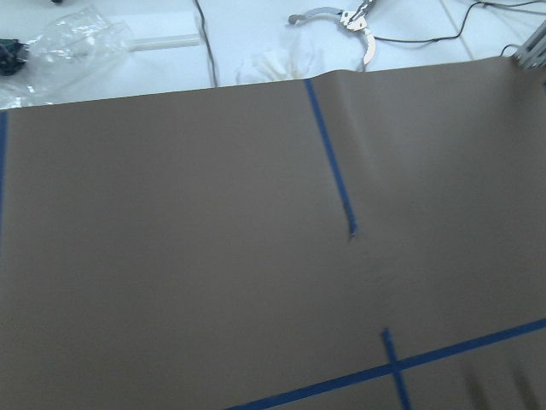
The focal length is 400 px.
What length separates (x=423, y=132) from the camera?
57.3cm

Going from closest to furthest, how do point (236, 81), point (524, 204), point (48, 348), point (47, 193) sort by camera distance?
point (48, 348), point (47, 193), point (524, 204), point (236, 81)

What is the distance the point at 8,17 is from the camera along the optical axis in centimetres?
67.4

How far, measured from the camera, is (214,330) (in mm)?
422

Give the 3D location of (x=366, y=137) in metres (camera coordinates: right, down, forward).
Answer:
(0.130, -0.098, 0.555)

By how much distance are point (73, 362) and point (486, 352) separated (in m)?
0.448

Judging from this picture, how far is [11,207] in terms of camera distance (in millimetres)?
442

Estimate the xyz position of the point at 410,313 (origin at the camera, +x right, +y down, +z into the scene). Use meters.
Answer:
(0.160, 0.123, 0.463)

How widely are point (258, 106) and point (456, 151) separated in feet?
0.953

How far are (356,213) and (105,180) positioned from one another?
309 mm

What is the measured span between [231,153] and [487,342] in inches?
15.09

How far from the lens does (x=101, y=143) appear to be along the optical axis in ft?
1.609

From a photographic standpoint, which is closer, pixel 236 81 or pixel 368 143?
pixel 368 143

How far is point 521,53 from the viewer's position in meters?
0.643

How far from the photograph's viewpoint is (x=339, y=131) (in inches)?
21.71

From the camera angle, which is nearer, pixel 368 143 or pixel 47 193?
pixel 47 193

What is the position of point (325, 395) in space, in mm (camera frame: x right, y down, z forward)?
(54, 195, 413)

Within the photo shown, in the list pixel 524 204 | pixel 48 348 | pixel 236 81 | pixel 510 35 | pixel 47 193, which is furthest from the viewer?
pixel 510 35

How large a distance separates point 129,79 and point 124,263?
362mm

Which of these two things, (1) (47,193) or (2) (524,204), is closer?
(1) (47,193)

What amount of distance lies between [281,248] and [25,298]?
275 millimetres

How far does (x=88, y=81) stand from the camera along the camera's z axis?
0.644 meters

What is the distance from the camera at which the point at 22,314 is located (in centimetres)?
40.0
